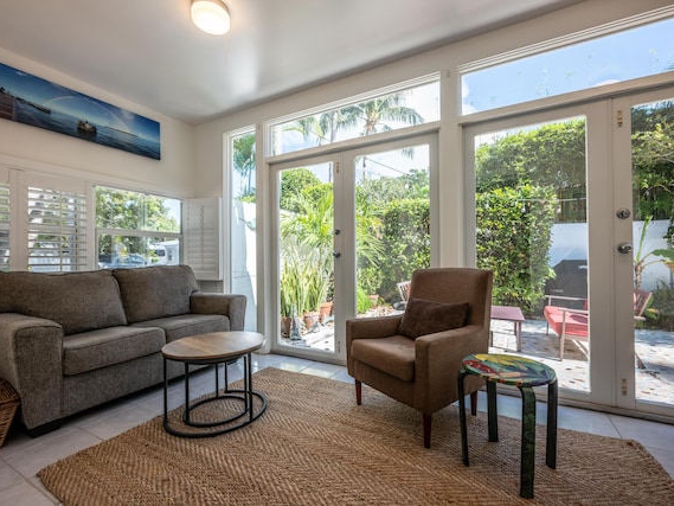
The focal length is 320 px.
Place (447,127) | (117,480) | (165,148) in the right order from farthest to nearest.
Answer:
1. (165,148)
2. (447,127)
3. (117,480)

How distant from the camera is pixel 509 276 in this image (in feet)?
7.68

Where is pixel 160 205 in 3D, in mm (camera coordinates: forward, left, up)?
(3713, 1981, 533)

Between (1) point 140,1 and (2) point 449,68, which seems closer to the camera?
(1) point 140,1

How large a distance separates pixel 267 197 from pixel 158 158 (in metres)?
1.31

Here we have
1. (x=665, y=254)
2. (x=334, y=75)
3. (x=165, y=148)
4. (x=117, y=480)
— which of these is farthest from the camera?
(x=165, y=148)

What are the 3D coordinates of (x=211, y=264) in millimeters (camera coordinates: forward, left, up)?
(3708, 1413, -134)

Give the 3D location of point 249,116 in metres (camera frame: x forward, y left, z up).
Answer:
(3.56, 0.95, 1.48)

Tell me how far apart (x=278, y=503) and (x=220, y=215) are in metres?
2.99

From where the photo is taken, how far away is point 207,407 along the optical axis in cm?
218

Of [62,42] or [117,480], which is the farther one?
[62,42]

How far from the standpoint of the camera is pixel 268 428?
1880 millimetres

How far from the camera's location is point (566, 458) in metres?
1.55

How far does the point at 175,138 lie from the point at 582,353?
14.4ft

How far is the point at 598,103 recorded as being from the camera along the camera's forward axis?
203 cm

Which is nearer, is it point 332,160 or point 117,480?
point 117,480

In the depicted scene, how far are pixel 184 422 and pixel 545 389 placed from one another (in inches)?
94.2

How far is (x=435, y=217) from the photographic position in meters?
2.57

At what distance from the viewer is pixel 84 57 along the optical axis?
2.65m

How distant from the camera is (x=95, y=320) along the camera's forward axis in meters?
2.50

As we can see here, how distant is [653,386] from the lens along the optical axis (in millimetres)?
1925

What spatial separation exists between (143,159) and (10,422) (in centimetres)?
257

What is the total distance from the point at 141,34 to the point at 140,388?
2.52m
